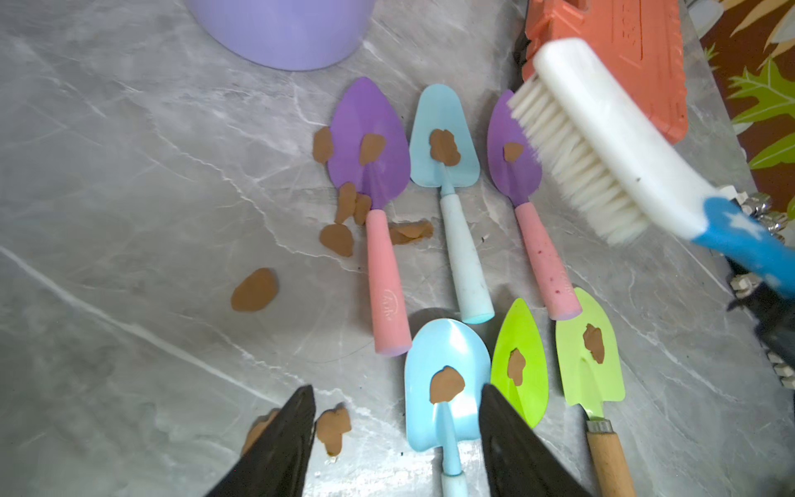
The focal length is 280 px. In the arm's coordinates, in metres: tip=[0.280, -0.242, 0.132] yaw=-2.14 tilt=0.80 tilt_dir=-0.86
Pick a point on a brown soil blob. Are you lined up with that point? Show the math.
Brown soil blob: pixel (444, 147)
Where the gripper would land if lowered straight down: (349, 366)
Gap right in the image ~ 0.079 m
Gap up in the image ~ 0.180 m
Image right, in the arm's axes = (cos(yaw), sin(yaw)) = (cos(-2.14), sin(-2.14)) = (-0.539, -0.842)
Image up, in the arm's axes = (-sin(yaw), cos(yaw)) = (0.842, -0.539)
Move = gap right * image right + gap up * image up = 0.079 * (-0.539, -0.842) + 0.180 * (0.842, -0.539) = (0.109, -0.164) m
New position = tip + move = (0.280, -0.242) + (0.109, -0.164) = (0.389, -0.406) m
Distance to move = sqrt(0.109**2 + (-0.164)**2) = 0.197 m
Lined up (within 0.02 m)? 0.197 >= 0.02, so no
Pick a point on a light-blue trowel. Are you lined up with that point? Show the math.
Light-blue trowel: pixel (430, 344)
Where the gripper would land if lowered straight down: (349, 366)
Gap right in the image ~ 0.058 m
Gap up in the image ~ 0.015 m
Image right, in the arm's axes = (cos(yaw), sin(yaw)) = (cos(-2.14), sin(-2.14)) = (-0.539, -0.842)
Image up, in the arm's axes = (-sin(yaw), cos(yaw)) = (0.842, -0.539)
Move = gap right * image right + gap up * image up = 0.058 * (-0.539, -0.842) + 0.015 * (0.842, -0.539) = (-0.019, -0.057) m
New position = tip + move = (0.280, -0.242) + (-0.019, -0.057) = (0.261, -0.299) m
Distance to move = sqrt((-0.019)**2 + (-0.057)**2) = 0.060 m
Lined up (within 0.02 m)? 0.060 >= 0.02, so no
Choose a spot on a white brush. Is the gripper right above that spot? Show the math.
White brush: pixel (603, 142)
Where the gripper would land if lowered straight down: (349, 366)
Gap right in the image ~ 0.071 m
Gap up in the image ~ 0.087 m
Image right, in the arm's axes = (cos(yaw), sin(yaw)) = (cos(-2.14), sin(-2.14)) = (-0.539, -0.842)
Image up, in the arm's axes = (-sin(yaw), cos(yaw)) = (0.842, -0.539)
Move = gap right * image right + gap up * image up = 0.071 * (-0.539, -0.842) + 0.087 * (0.842, -0.539) = (0.035, -0.107) m
New position = tip + move = (0.280, -0.242) + (0.035, -0.107) = (0.315, -0.349) m
Distance to move = sqrt(0.035**2 + (-0.107)**2) = 0.113 m
Lined up (within 0.02 m)? 0.113 >= 0.02, so no
